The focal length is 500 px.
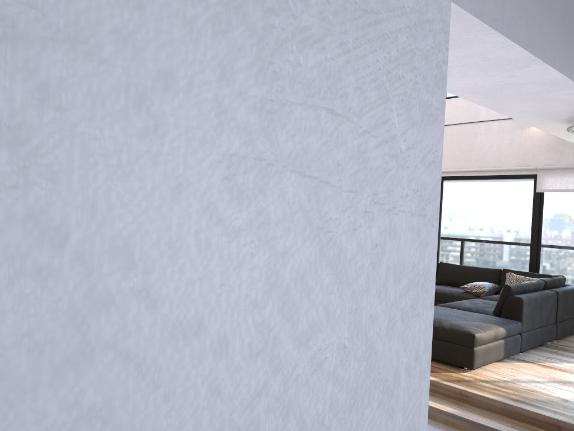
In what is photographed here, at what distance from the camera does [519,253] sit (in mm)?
7254

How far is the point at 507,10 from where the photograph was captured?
2.00m

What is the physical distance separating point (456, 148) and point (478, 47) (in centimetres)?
612

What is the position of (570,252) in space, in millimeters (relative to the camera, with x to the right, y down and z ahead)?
(3860, 395, 6758)

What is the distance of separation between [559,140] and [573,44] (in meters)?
4.87

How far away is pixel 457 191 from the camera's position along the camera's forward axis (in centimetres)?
799

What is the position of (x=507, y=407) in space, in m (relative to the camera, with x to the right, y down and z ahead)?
(1.61, 1.34, 3.63)

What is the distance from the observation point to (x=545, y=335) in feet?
17.8

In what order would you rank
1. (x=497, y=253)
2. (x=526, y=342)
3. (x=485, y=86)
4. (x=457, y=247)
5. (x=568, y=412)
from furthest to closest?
1. (x=457, y=247)
2. (x=497, y=253)
3. (x=526, y=342)
4. (x=568, y=412)
5. (x=485, y=86)

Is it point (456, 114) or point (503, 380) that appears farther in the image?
point (456, 114)

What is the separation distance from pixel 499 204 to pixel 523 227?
497 mm

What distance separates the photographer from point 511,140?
7301 mm

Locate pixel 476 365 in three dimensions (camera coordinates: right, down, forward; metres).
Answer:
(1.65, 1.24, 4.33)

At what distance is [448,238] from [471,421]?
4875 mm

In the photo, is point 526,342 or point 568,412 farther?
point 526,342

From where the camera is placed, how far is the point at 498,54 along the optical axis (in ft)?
7.25

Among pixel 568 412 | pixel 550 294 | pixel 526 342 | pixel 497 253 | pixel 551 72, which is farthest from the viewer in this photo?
pixel 497 253

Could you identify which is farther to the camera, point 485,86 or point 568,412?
point 568,412

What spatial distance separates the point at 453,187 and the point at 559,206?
1623 millimetres

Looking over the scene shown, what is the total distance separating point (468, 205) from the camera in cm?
786

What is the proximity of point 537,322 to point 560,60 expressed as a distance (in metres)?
3.66

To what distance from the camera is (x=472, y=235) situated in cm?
778

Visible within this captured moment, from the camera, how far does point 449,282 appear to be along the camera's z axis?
735 cm
